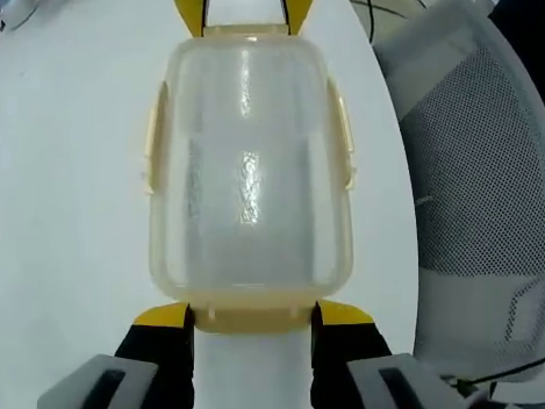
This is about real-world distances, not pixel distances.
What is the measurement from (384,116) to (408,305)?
0.213 m

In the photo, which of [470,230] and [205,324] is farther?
[470,230]

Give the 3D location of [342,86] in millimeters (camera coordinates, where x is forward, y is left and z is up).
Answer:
(259, -84, 137)

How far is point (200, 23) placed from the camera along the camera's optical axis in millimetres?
132

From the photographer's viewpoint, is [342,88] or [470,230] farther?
[342,88]

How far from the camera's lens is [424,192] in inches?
10.18

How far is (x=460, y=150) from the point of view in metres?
0.215

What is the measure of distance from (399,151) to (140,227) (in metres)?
0.282

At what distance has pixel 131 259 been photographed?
0.646 ft

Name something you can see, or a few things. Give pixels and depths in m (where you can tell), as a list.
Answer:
- yellow latch (252, 316): 0.111 m
- white bench (37, 209)

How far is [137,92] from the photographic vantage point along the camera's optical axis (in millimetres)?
230

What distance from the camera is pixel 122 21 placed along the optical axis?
0.827 ft

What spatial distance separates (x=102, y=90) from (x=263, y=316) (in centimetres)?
30.4

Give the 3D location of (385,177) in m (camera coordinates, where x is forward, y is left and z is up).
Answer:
(0.240, -0.119, 0.027)

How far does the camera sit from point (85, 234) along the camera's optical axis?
19.5 centimetres

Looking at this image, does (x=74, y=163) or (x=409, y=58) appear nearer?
(x=74, y=163)

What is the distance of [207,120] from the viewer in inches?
7.32

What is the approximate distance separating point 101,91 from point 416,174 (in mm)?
408
